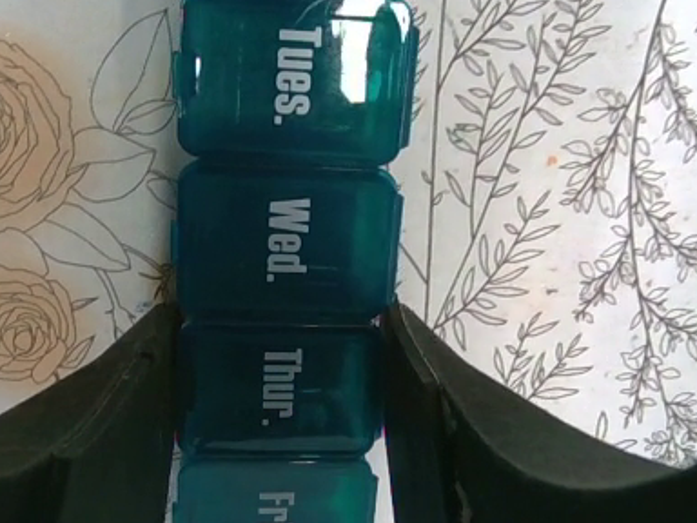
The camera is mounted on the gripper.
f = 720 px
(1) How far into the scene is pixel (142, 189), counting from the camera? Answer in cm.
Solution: 14.2 centimeters.
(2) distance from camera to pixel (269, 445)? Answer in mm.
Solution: 136 millimeters.
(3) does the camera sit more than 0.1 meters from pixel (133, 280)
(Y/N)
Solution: Y.
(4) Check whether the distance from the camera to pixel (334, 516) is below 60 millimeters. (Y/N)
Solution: N.
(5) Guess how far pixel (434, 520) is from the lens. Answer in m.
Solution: 0.097 meters.
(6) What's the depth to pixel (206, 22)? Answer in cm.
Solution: 11.4 centimeters.
